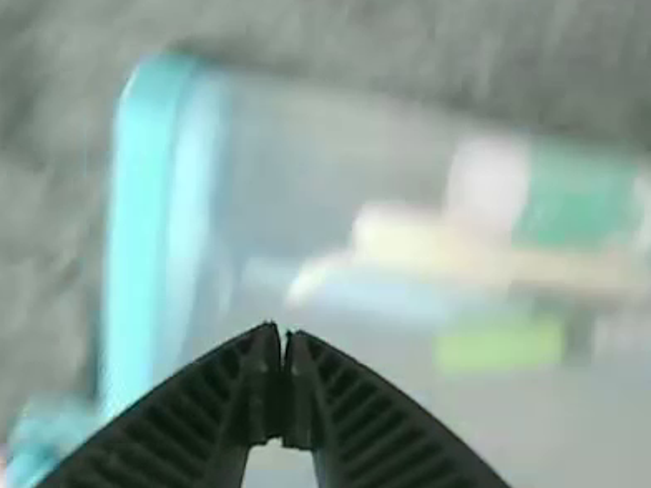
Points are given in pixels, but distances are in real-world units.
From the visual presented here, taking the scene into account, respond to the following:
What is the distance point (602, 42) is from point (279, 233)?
0.266 ft

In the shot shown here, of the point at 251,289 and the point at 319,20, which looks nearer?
the point at 319,20

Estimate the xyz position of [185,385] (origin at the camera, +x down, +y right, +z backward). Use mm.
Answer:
(22, -21, -115)

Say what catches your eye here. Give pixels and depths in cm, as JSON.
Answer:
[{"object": "pale yellow pen", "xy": [457, 249], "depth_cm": 17.3}, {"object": "green-and-white tube", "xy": [625, 204], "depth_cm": 16.8}]

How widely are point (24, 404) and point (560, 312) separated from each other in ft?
0.440

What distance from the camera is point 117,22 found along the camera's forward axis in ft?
0.511

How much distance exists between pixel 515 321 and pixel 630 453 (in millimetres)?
51

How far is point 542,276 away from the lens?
0.175 metres

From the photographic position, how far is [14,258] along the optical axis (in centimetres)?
17.5

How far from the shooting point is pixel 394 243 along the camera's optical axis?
0.173 m

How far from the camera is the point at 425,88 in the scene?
0.523 feet

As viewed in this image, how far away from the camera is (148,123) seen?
16.0 centimetres

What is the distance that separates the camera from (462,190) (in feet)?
0.550

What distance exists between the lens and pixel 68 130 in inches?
6.47

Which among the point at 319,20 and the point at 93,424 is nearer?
the point at 319,20

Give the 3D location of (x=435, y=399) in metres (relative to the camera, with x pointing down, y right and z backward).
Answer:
(0.039, 0.028, -0.188)

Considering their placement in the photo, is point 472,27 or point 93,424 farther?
point 93,424

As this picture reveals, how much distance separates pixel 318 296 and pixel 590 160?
2.73 inches
